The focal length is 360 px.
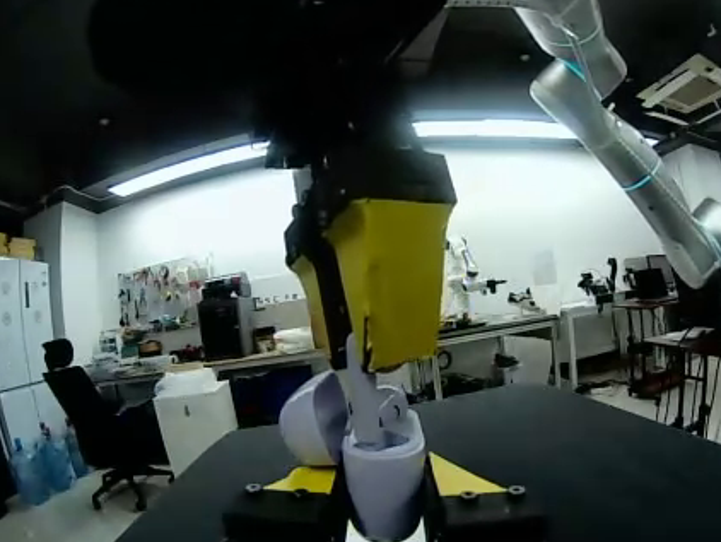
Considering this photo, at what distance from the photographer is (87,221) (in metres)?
3.182

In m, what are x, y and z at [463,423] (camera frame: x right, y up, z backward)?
(0.168, -0.247, -0.535)

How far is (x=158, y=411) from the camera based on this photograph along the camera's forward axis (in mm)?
1866

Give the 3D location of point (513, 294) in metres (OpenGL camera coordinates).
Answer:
(1.118, -0.156, -2.479)

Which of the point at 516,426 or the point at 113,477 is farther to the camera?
the point at 113,477

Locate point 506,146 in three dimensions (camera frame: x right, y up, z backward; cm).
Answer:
(146.0, 133.0, -335.5)

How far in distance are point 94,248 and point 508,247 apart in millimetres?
4358

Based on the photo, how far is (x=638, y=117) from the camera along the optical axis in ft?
9.024

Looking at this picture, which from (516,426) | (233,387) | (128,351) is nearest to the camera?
(516,426)

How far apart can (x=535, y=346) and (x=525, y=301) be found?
21.84 inches

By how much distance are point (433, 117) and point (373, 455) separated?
3102 millimetres

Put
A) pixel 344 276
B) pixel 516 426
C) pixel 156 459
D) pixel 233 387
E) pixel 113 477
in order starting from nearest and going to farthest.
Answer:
pixel 344 276 < pixel 516 426 < pixel 113 477 < pixel 156 459 < pixel 233 387

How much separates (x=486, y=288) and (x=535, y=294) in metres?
0.397

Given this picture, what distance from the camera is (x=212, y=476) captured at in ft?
1.447

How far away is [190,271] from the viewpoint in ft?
10.488

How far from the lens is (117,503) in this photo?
1.568 metres

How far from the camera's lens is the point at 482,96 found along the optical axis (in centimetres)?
309.2

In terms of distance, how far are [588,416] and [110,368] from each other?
3361 mm

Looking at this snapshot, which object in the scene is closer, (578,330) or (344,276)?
(344,276)

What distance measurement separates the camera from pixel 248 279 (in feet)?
9.696

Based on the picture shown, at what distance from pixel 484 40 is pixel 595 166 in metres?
1.857

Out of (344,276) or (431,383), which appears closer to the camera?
(344,276)

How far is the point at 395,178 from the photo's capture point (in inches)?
2.95
